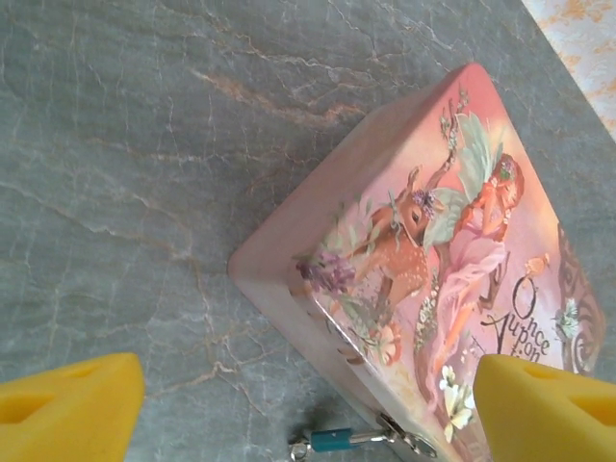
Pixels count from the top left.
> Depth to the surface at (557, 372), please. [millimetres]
78
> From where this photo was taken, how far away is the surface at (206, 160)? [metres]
0.215
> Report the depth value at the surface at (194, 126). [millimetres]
212
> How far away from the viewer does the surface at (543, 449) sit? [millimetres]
68
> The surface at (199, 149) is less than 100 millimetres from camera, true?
no
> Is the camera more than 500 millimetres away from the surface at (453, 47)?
no
